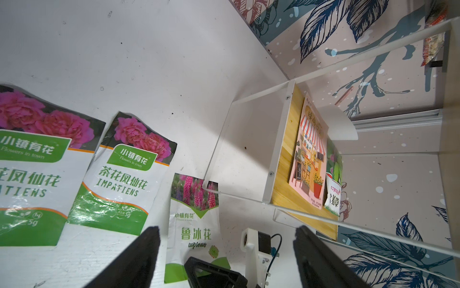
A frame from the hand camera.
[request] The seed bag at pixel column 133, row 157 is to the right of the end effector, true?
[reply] no
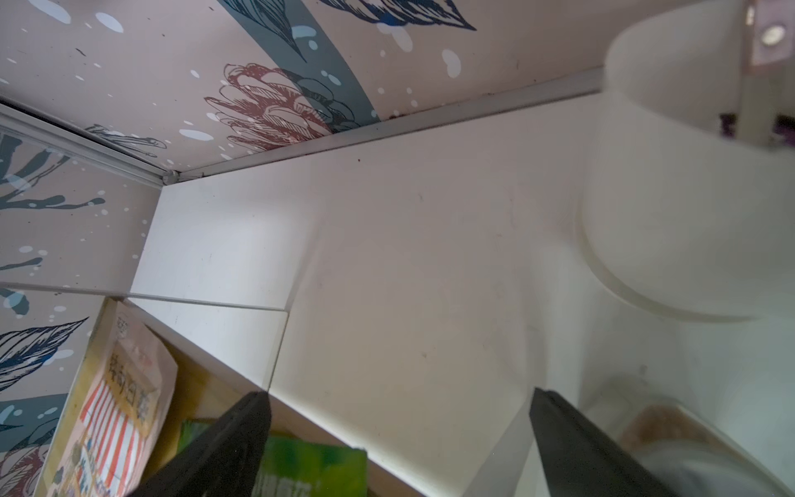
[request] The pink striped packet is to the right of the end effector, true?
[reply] no
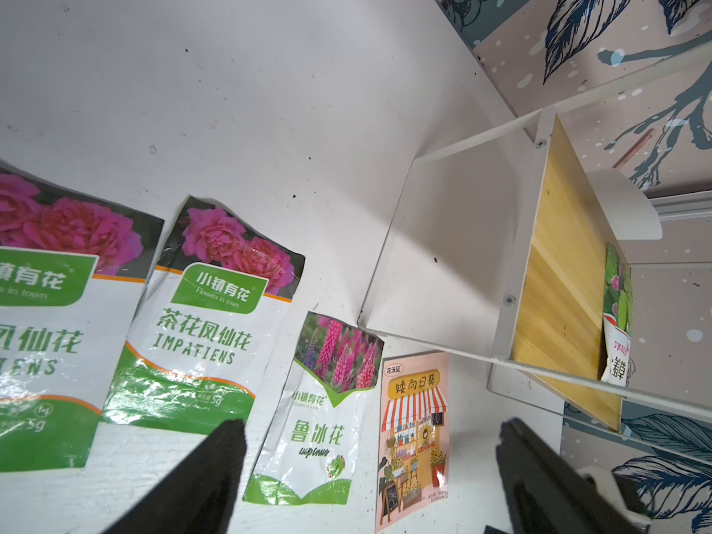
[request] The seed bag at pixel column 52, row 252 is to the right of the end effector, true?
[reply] no
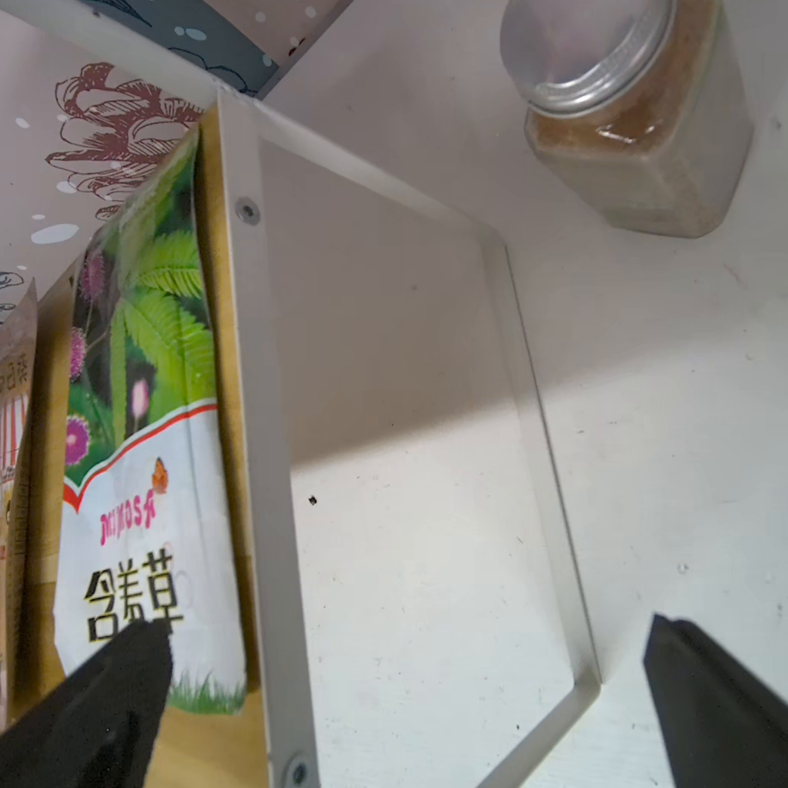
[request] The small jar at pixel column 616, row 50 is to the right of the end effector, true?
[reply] yes
